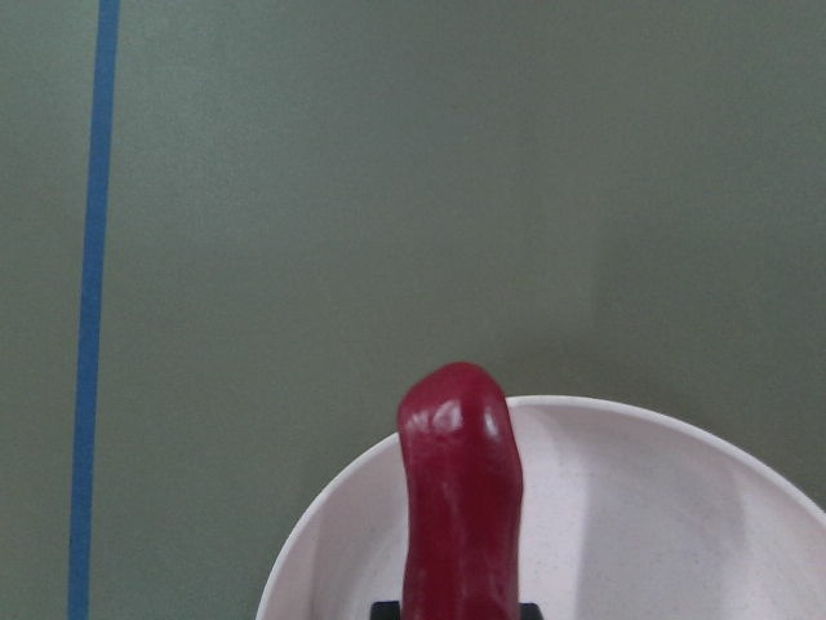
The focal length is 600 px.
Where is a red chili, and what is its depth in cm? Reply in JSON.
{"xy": [462, 468], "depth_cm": 13.8}
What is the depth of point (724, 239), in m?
0.203
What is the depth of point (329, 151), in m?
0.237
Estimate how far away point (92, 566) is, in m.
0.255
